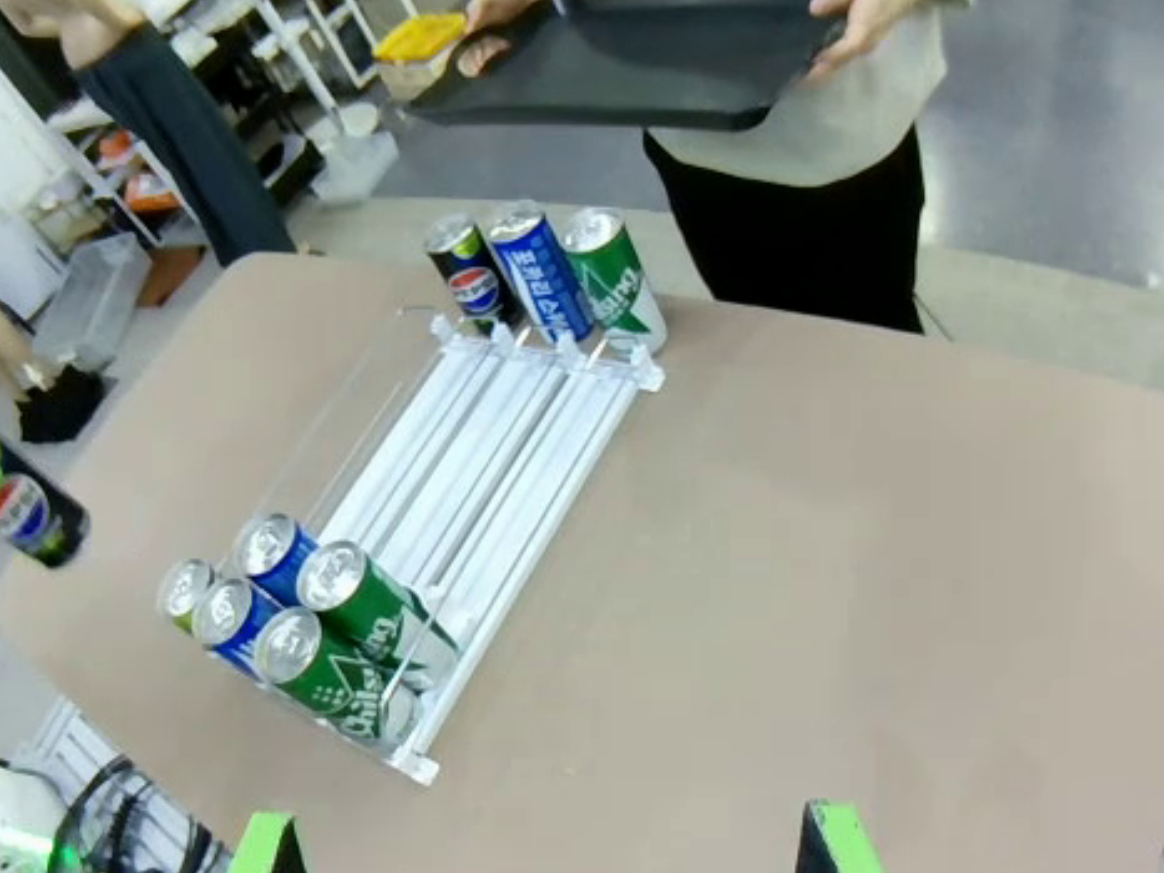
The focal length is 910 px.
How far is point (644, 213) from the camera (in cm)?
231.4
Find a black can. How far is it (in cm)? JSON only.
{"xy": [457, 245], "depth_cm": 76.3}
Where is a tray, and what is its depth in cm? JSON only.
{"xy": [661, 51], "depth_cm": 69.1}
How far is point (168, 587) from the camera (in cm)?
64.6
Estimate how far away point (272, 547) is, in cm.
59.7
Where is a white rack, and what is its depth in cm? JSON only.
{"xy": [457, 505], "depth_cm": 74.6}
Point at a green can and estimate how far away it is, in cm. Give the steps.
Location: (596, 243)
Endpoints: (587, 293), (642, 270)
Apparent size = sqrt((642 - 587)^2 + (293 - 270)^2) = 60 px
Real size: about 4.8 cm
Depth = focal length * real size / apparent size = 910 * 4.8 / 60 = 72.8 cm
